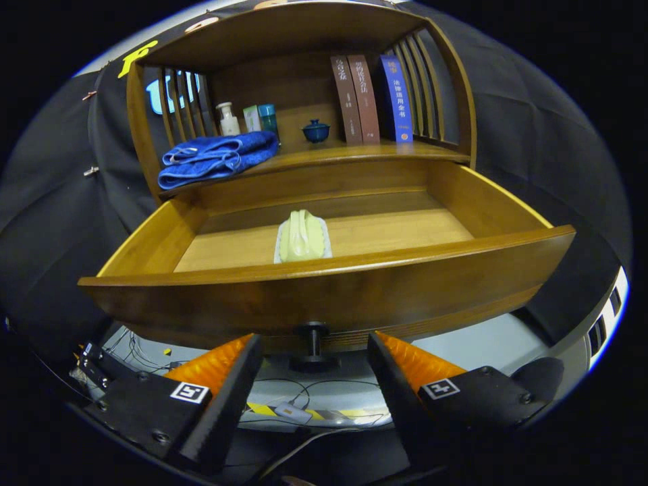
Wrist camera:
Find the distance between the spot at <217, 198> and the camera. A rough figure will do. Answer: 43 cm
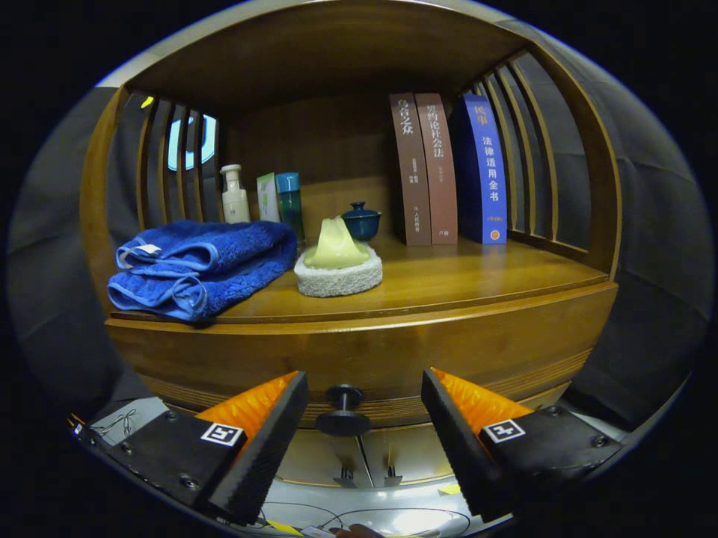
Find the distance between the spot at <457, 299> and the camera. A rough figure will do. Answer: 15 cm
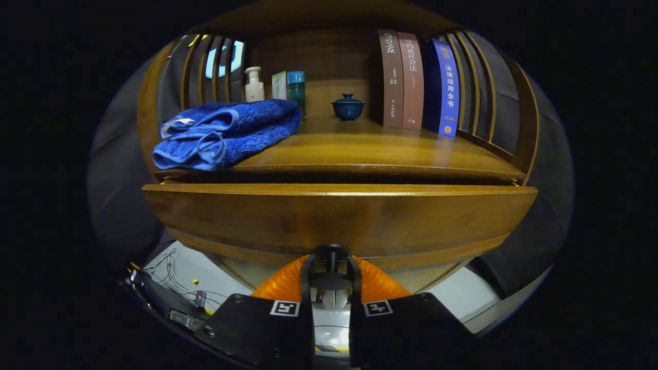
Find the distance between the folded blue towel at <226, 134> and the camera. A rough figure will do. Answer: 13 cm
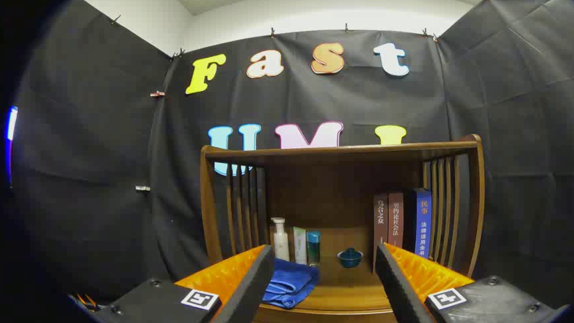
Find the distance between the spot at <184, 59> and the camera. A rough figure will do. Answer: 141 cm
